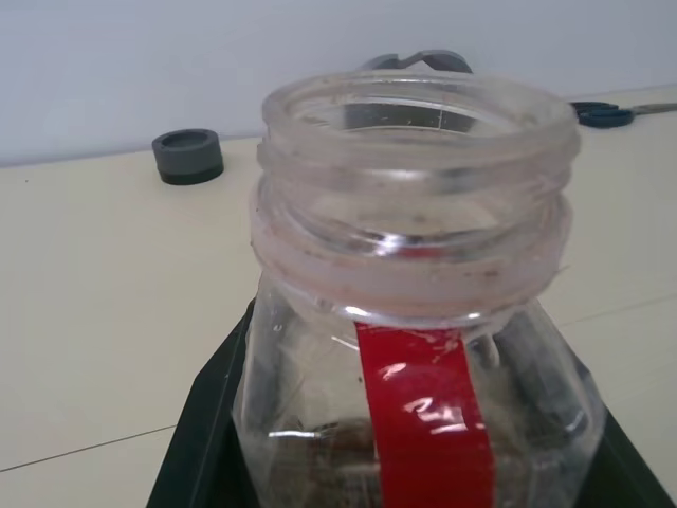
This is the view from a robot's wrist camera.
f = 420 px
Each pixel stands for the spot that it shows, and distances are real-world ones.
line length point 347,435 to point 211,399 - 27 mm
point 30,461 depth estimate - 188 mm
d_depth(point 187,182, point 204,410) - 357 mm
sensor-to-point 347,435 distance - 78 mm
true distance point 209,137 to point 187,182 - 52 mm
measured depth of point 209,137 - 423 mm
point 211,399 camera depth - 68 mm
